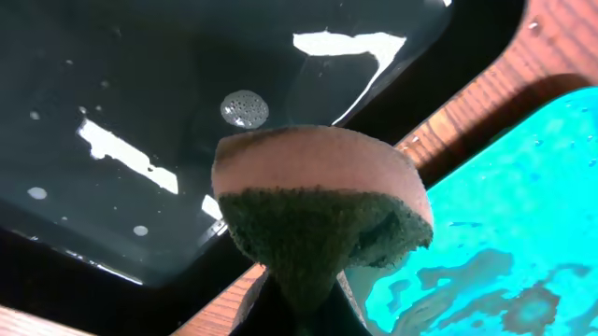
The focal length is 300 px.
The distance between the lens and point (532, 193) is 22.0 centimetres.
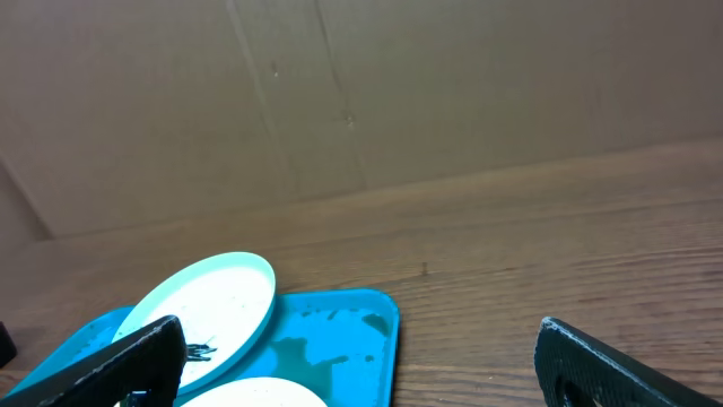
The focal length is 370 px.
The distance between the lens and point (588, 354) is 7.4 centimetres.
